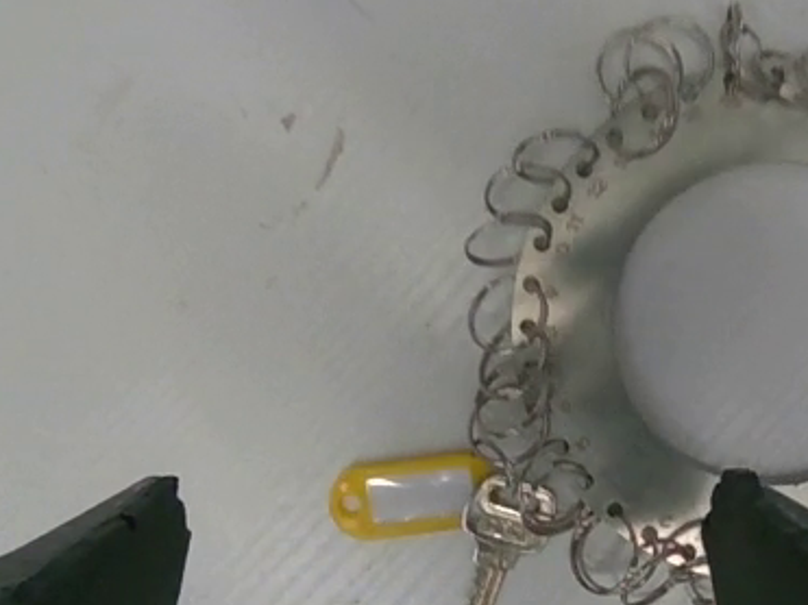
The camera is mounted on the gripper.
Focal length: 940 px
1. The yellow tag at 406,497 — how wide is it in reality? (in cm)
2.2 centimeters
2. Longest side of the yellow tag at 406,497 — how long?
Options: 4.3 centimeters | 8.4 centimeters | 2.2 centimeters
4.3 centimeters
